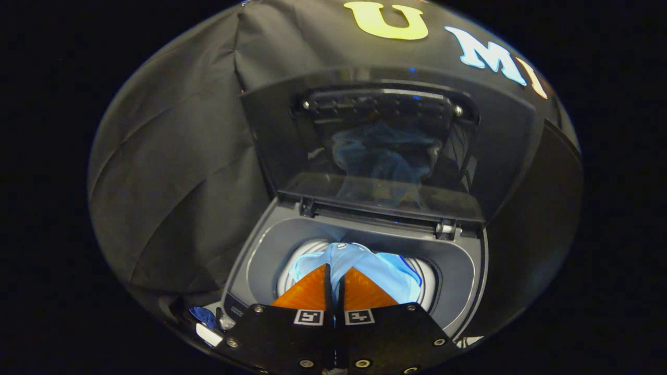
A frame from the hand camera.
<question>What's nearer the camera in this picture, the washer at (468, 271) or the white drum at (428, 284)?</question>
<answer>The washer.</answer>
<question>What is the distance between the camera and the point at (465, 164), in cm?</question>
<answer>15.1 cm.</answer>
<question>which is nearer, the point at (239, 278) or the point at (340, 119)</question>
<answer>The point at (340, 119).</answer>
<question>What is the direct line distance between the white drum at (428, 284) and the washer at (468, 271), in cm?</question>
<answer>8.1 cm.</answer>
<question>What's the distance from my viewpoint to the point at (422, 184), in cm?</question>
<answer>19.2 cm.</answer>
